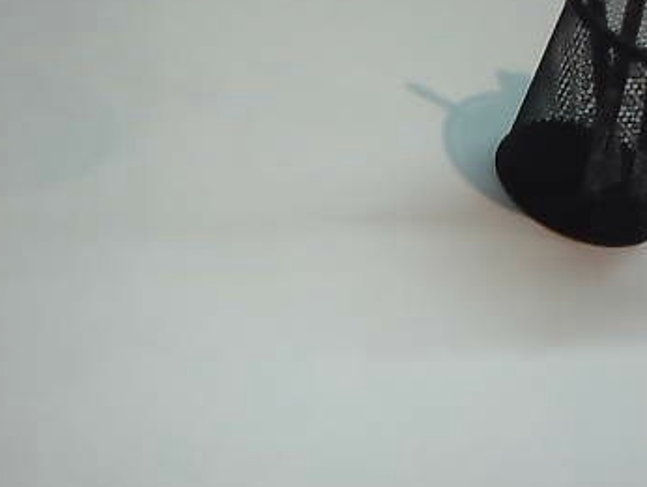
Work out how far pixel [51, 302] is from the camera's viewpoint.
about 30.9 centimeters
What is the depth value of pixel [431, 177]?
about 39.0 centimeters
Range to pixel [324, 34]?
about 45.3 centimeters
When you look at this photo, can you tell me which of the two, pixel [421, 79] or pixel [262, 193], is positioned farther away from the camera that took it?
pixel [421, 79]
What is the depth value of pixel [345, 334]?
about 32.2 centimeters
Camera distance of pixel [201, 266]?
about 33.2 centimeters
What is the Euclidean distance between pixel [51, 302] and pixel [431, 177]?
about 17.7 centimeters
